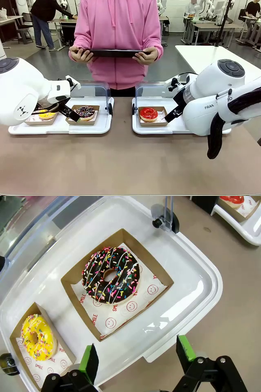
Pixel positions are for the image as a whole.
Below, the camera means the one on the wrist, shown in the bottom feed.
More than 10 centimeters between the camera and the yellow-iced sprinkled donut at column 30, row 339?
Yes

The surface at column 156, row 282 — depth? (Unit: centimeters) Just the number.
24.2

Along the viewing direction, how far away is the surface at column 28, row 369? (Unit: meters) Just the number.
0.238

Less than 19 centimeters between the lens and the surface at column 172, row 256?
No

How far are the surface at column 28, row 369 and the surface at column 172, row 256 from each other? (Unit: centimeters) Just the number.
37.3

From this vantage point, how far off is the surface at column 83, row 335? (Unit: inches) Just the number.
9.8

